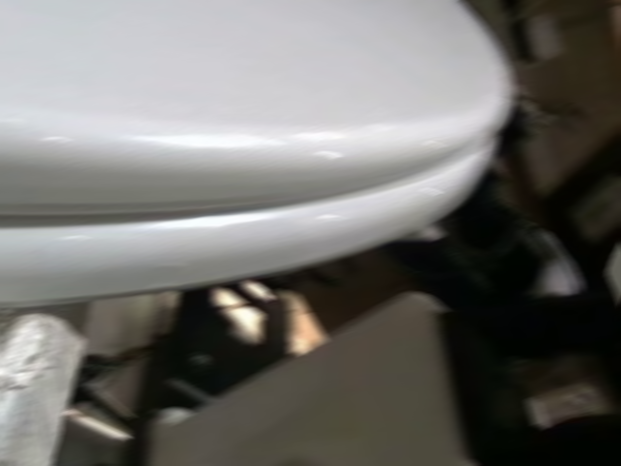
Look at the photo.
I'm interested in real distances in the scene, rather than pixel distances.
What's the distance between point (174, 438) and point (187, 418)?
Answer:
1.8 cm
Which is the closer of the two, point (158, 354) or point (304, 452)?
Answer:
point (304, 452)
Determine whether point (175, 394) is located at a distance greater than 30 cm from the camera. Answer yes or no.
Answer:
yes
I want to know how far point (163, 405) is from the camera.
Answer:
52.7 cm
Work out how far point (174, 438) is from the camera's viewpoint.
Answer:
48.7 cm
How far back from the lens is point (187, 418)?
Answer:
49.6 cm
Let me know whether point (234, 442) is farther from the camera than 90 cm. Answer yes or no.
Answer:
no
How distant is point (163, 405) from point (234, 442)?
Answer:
10.4 cm
